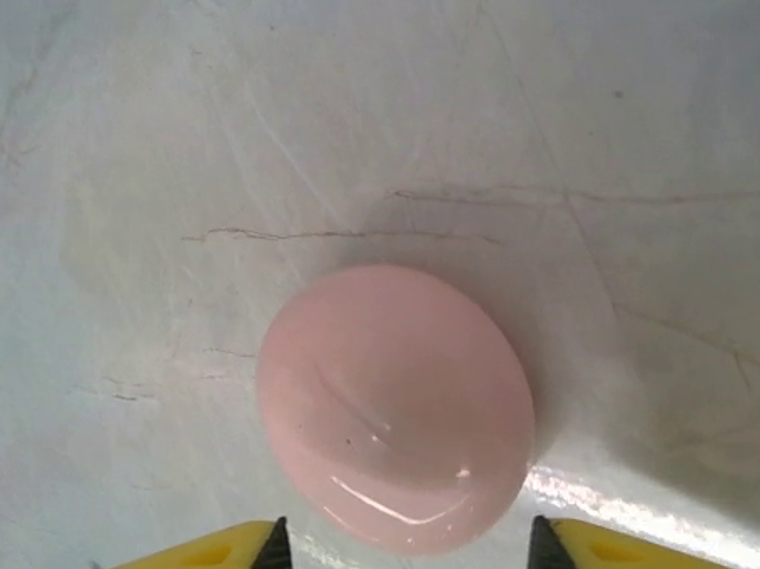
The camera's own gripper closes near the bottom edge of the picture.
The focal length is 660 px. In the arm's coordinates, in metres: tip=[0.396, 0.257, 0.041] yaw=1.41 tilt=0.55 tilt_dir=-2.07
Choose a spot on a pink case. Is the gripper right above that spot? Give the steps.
Pink case: at (395, 407)
Spot straight below the gripper: (430, 528)
Gap right in the image ~ -0.006 m
Gap up in the image ~ 0.018 m
Image right, in the arm's axes = (cos(yaw), sin(yaw)) = (cos(1.41), sin(1.41)) = (0.160, 0.987)
Image up, in the arm's axes = (-sin(yaw), cos(yaw)) = (-0.987, 0.160)
Move = gap right * image right + gap up * image up = -0.006 * (0.160, 0.987) + 0.018 * (-0.987, 0.160) = (-0.019, -0.003) m
Target = tip + move = (0.396, 0.257) + (-0.019, -0.003) = (0.377, 0.254) m
Length of the move = sqrt((-0.019)**2 + (-0.003)**2) = 0.019 m
Lined up (within 0.02 m)? 0.019 < 0.02, so yes
